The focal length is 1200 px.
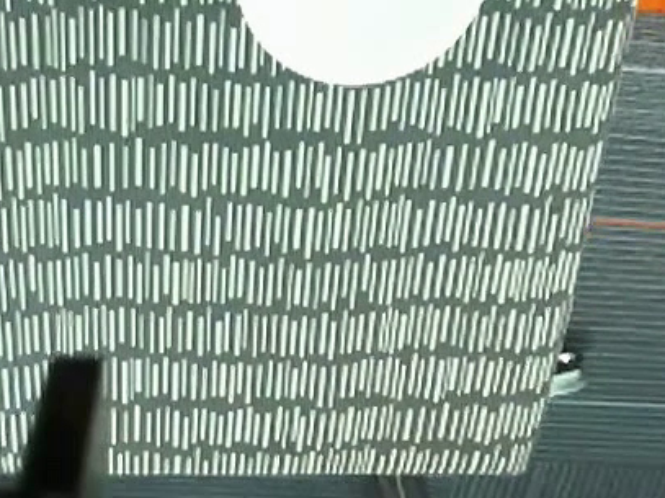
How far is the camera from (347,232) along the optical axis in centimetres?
66.9

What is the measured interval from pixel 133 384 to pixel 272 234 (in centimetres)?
12.8

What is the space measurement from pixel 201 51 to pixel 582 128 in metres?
0.211

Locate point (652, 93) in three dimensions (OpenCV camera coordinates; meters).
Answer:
(0.359, -0.176, 1.411)

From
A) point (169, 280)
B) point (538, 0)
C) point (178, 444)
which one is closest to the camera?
point (538, 0)

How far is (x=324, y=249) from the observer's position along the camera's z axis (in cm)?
67.2

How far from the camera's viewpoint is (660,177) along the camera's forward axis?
147.0 cm

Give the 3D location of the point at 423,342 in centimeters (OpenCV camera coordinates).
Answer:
(5.3, 5.5, 71.9)

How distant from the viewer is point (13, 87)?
0.586 meters

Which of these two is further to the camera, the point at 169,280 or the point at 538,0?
the point at 169,280

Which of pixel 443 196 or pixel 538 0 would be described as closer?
pixel 538 0

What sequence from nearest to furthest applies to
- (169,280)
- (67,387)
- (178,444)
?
1. (67,387)
2. (169,280)
3. (178,444)

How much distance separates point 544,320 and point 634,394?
968 mm

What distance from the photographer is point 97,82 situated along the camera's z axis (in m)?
0.594

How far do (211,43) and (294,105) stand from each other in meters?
0.056

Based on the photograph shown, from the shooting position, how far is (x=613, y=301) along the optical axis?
1.554m

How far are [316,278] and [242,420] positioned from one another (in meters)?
0.110

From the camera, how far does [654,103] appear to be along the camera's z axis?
141.7 centimetres

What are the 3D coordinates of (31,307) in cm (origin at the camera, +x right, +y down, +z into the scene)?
(-16.9, 3.3, 65.7)

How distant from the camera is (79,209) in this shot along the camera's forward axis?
2.068 feet

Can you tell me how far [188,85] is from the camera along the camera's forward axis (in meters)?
0.604

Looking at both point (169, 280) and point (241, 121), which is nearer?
point (241, 121)

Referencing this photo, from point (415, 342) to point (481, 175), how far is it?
11.4 cm
